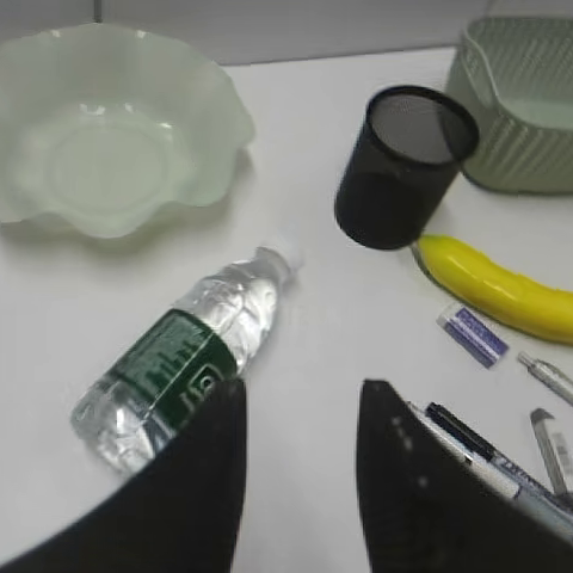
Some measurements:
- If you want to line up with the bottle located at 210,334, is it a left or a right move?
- Aligning the TCP with the bottle located at 210,334 requires a shift to the left.
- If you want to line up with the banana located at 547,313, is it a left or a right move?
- Aligning the TCP with the banana located at 547,313 requires a shift to the right.
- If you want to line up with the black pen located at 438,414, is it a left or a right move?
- Aligning the TCP with the black pen located at 438,414 requires a shift to the right.
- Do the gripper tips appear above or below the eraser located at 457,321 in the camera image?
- In the camera image, the gripper tips are below the eraser located at 457,321.
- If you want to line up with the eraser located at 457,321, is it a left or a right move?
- Aligning the TCP with the eraser located at 457,321 requires a shift to the right.
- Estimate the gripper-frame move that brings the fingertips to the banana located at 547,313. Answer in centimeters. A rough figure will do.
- In the tool frame, the offset from the fingertips to the banana located at 547,313 is 18 cm right, 11 cm down and 29 cm forward.
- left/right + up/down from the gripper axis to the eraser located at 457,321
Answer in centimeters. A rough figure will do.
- The in-plane displacement from the gripper axis to the eraser located at 457,321 amounts to 12 cm right and 12 cm down.
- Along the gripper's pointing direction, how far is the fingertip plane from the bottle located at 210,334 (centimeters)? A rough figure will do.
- The approach-axis offset between the TCP and the bottle located at 210,334 is 20 cm.
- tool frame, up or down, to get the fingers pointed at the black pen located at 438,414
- To aim directly at the black pen located at 438,414, the end effector must shift, in its own frame, down.
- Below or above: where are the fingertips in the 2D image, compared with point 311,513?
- The fingertips appear above point 311,513 in the 2D image.
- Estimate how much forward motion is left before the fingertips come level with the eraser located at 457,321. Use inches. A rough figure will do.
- The forward distance from the fingertips along the tool axis to the eraser located at 457,321 is 11 in.
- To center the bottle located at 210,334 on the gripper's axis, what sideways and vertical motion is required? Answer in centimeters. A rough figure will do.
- To line the gripper up with the bottle located at 210,334 in its own frame, it should move 5 cm left and 8 cm down.
